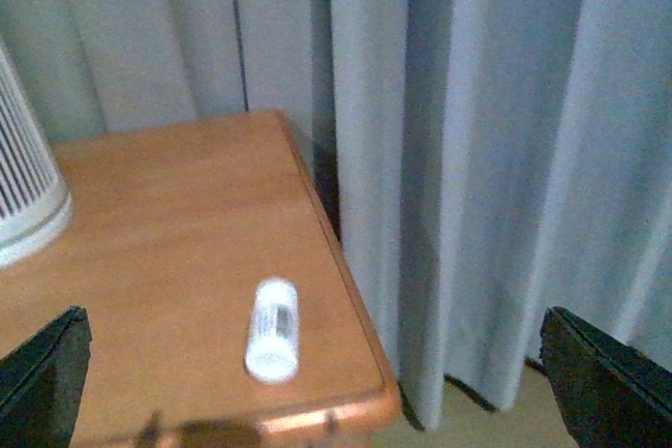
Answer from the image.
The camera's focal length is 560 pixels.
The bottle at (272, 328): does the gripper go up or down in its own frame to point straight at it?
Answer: Down.
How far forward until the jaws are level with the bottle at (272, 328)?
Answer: Roughly 16.8 cm.
